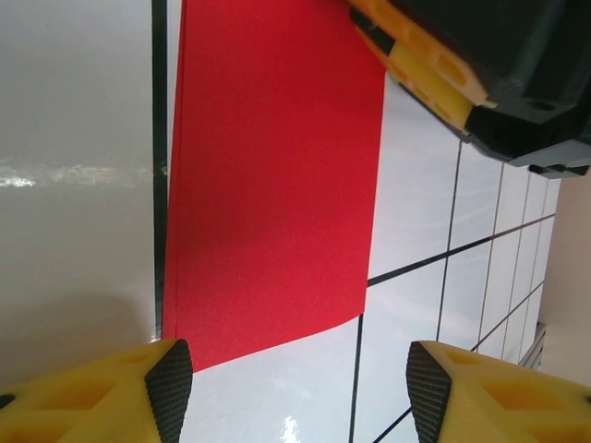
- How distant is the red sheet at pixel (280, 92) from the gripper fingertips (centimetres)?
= 8.1
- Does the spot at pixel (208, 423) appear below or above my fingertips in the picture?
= below
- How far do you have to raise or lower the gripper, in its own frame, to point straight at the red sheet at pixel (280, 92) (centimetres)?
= 5.8 up
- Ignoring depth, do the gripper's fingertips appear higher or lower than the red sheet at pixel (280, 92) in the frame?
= lower
